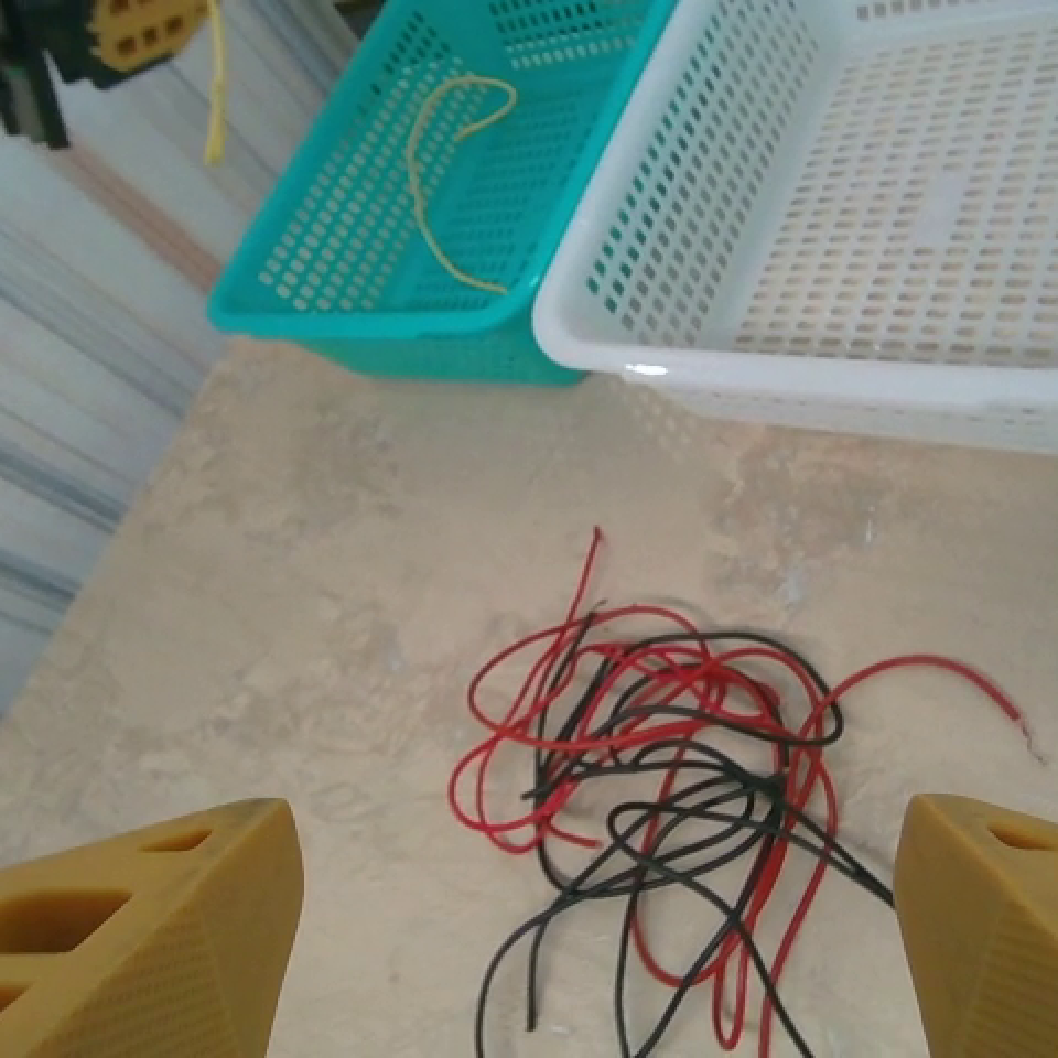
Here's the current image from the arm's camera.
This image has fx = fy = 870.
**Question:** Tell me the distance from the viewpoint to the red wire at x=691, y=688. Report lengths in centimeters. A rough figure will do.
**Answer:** Somewhere near 38 centimeters.

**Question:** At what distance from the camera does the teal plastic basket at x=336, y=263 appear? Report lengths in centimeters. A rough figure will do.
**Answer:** Estimated at 60 centimeters.

